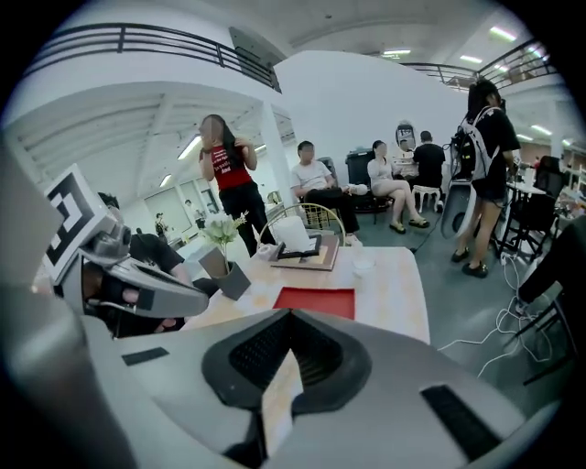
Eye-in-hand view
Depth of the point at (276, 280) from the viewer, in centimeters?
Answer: 43.4
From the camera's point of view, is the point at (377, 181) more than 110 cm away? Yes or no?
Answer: yes
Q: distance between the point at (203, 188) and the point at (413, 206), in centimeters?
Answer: 619.1
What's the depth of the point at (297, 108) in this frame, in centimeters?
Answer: 225.7
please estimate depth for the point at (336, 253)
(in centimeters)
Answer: 45.2
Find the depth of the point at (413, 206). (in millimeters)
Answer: 1342
